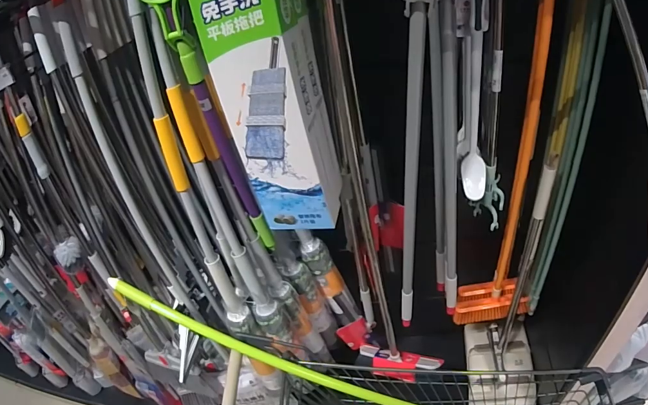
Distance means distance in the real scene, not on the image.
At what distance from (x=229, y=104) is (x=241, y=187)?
29.1 cm

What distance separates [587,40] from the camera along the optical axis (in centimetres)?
62.1

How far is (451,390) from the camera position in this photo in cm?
148.6

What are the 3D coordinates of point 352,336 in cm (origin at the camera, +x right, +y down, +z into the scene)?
(8.4, 43.3, 123.9)

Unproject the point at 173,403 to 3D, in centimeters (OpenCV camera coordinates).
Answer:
(-65.6, 77.4, 137.5)

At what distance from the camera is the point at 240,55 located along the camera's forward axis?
52.0cm

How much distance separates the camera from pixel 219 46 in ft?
1.69

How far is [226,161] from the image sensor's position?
0.81m

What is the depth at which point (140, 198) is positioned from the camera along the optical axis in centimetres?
93.5

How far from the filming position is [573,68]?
0.70 meters

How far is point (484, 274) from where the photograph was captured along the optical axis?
1.21 meters

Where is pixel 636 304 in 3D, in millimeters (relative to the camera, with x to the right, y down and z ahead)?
(645, 210, 618)

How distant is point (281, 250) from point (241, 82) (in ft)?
2.05

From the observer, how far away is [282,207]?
701 mm
